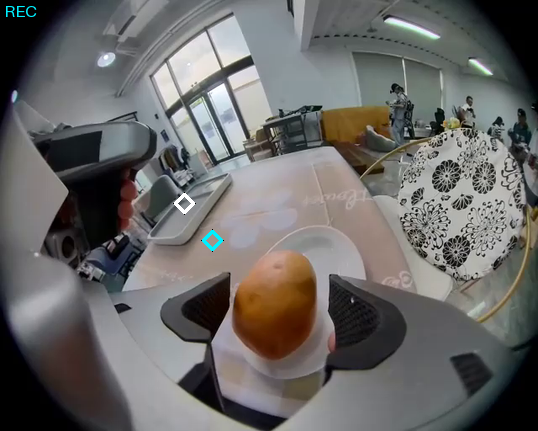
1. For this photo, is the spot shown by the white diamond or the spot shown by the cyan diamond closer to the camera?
the spot shown by the cyan diamond
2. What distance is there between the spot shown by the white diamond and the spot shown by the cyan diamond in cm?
~29.2 cm
